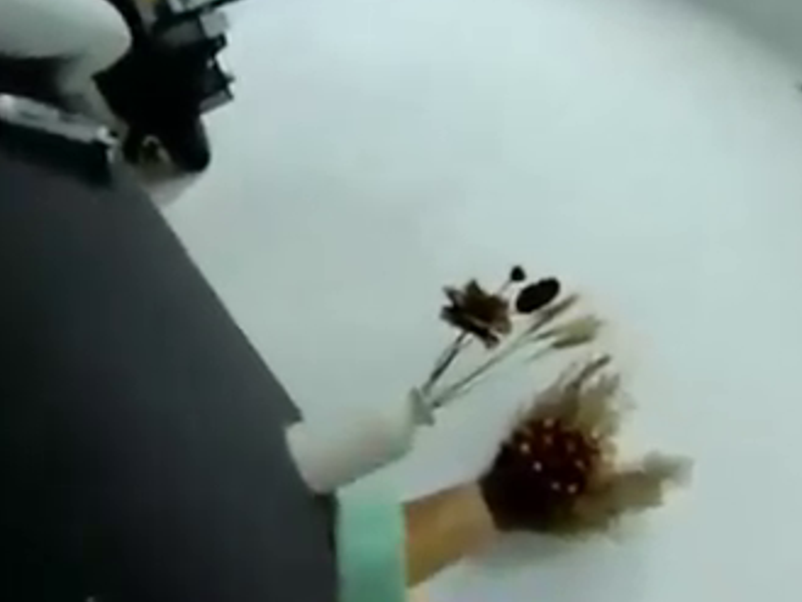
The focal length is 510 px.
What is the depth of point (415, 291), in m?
0.76
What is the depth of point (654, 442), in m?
0.58
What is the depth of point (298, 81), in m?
1.15
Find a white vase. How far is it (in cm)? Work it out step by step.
Location: (337, 447)
Endpoints: (350, 412), (377, 466)
Apparent size = sqrt((377 - 350)^2 + (466 - 412)^2) = 60 px
Physical size ≈ 5.8 cm
Depth = focal length * physical size / apparent size = 510 * 5.8 / 60 = 49.3 cm
